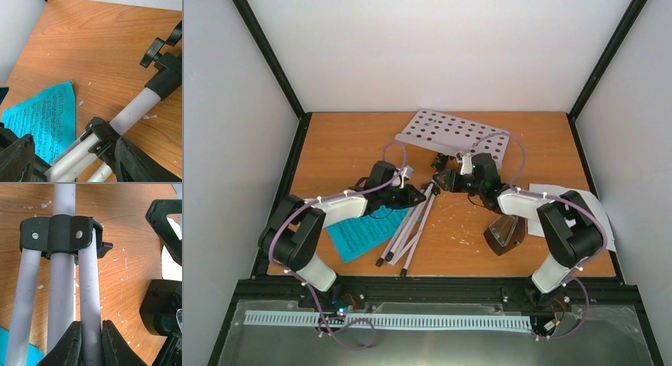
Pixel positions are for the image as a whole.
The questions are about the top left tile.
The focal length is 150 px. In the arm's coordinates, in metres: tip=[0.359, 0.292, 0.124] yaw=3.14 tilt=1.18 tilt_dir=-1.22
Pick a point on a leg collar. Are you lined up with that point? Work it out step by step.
Leg collar: pixel (102, 136)
Where the gripper would land if it went straight down: (141, 159)
Offset right in the picture ≈ -0.009 m
Offset up in the picture ≈ 0.014 m
Picture right, in the arm's axes = (cos(yaw), sin(yaw)) = (cos(3.14), sin(3.14)) = (-1.000, 0.002)
Picture up, in the arm's axes = (-sin(yaw), cos(yaw)) = (-0.002, -1.000)
Move = offset right × picture right + offset up × picture up = -0.009 × (-1.000, 0.002) + 0.014 × (-0.002, -1.000) = (0.009, -0.014) m
New position = tip + move = (0.359, 0.292) + (0.009, -0.014) = (0.368, 0.278) m
Length of the move = √(0.009² + (-0.014)²) = 0.017 m
Lined up (within 0.02 m)? 0.017 < 0.02, so yes
